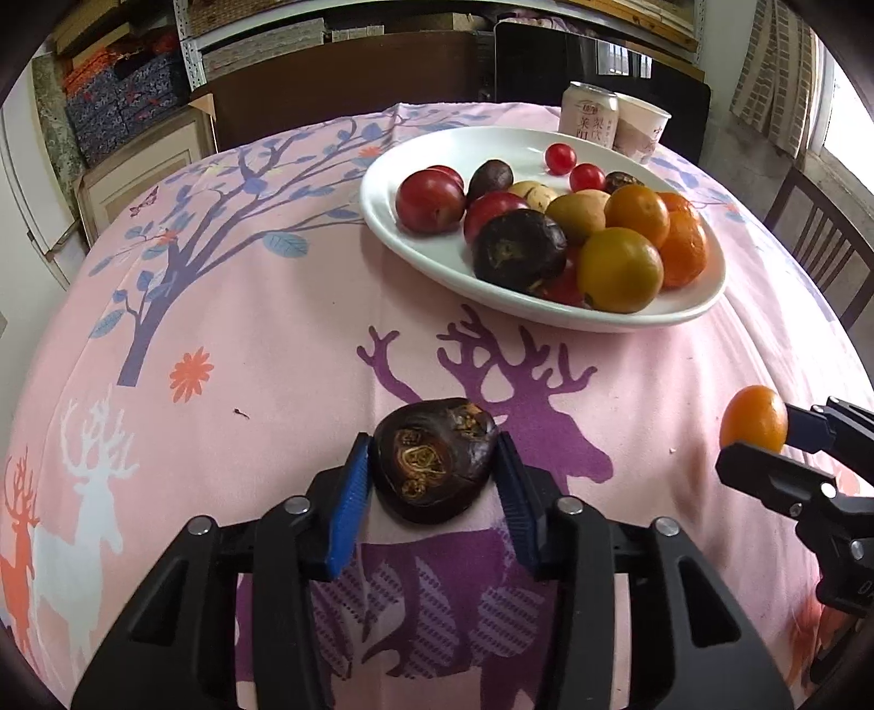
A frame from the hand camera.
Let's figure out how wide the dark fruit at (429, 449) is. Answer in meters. I'd estimate 0.04 meters.
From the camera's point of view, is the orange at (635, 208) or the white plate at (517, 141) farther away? The more distant is the white plate.
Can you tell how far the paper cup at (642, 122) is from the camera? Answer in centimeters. 24 centimeters from the camera.
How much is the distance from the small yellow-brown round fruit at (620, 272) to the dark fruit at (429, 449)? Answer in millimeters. Straight line: 95 millimeters.
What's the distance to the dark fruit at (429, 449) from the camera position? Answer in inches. Approximately 4 inches.
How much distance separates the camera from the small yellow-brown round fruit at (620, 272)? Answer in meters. Estimated at 0.11 meters.
